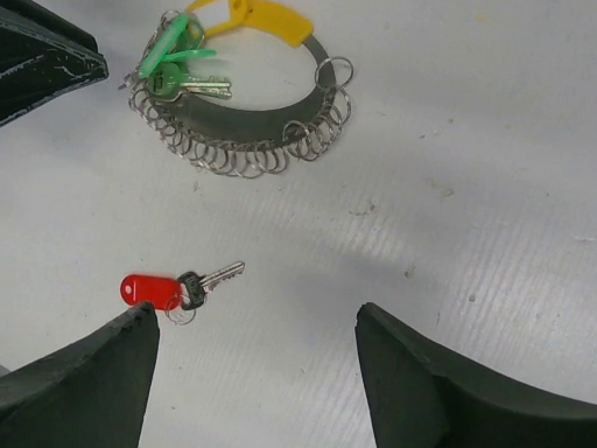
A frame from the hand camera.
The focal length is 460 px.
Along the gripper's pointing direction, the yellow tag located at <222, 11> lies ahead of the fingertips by twenty-two centimetres.
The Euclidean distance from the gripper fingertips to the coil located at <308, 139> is sixteen centimetres.
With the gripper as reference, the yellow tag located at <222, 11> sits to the left.
